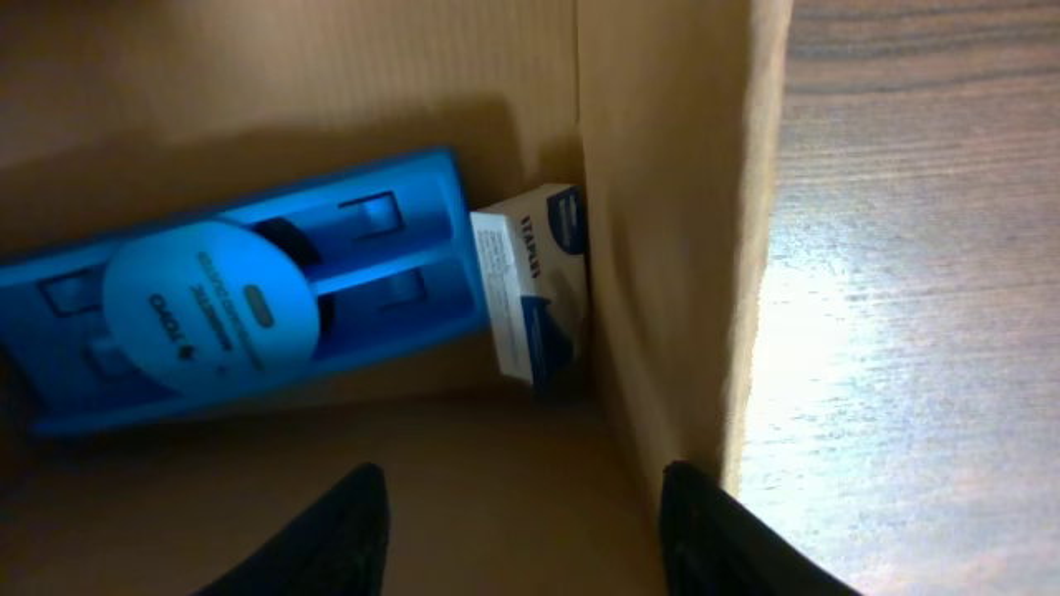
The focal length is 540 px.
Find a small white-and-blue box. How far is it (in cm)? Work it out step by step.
Pixel: (534, 283)
Endpoints: (525, 195), (555, 379)
Apparent size = √((555 − 525)² + (379 − 195)²) = 186 px
Actual size ≈ 5.5 cm
Depth = focal length × actual size ÷ apparent size = 540 × 5.5 ÷ 186 = 16.0 cm
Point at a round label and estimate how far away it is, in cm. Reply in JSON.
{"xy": [232, 298], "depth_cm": 14.2}
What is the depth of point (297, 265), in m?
0.143
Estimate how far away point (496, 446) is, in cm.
16.1
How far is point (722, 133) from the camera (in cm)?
7.7
